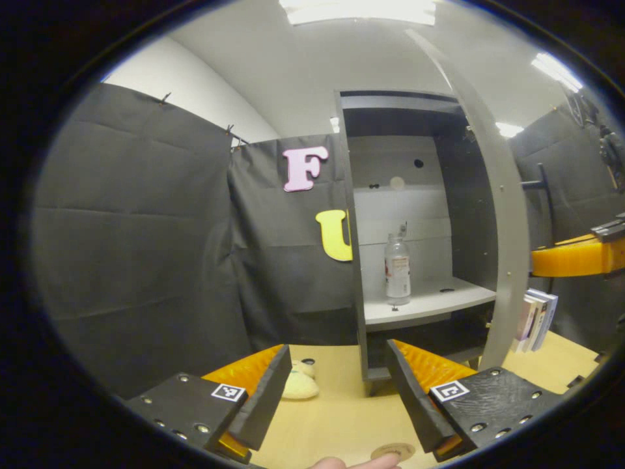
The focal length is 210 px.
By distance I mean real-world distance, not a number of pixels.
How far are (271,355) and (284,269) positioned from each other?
103.3 centimetres

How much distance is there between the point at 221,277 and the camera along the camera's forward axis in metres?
1.069

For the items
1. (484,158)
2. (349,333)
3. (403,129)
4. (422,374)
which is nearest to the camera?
(422,374)

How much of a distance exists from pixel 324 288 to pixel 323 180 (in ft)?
2.392

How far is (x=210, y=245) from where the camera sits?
3.475 ft

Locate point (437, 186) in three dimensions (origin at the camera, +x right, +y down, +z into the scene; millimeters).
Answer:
(485, -219, 696)

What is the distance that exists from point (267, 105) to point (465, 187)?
9.209 feet

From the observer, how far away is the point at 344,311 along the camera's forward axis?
42.34 inches

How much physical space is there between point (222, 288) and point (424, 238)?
103.9 centimetres

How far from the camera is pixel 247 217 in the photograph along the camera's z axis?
1220mm

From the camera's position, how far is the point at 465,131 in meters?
0.435

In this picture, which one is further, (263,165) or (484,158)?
(263,165)

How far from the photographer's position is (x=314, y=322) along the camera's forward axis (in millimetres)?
1090

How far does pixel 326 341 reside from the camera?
107.0 cm

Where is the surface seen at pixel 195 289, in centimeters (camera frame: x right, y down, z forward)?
(-59.5, 30.5, 90.1)

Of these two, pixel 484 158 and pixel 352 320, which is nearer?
pixel 484 158

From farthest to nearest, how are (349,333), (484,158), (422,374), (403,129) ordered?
(349,333), (403,129), (484,158), (422,374)

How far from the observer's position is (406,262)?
0.499 m

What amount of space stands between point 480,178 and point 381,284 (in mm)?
536

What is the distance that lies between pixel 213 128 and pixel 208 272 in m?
1.083

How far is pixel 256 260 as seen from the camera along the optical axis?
46.24 inches

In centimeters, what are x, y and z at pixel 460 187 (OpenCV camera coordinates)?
(49.8, -18.8, 56.4)
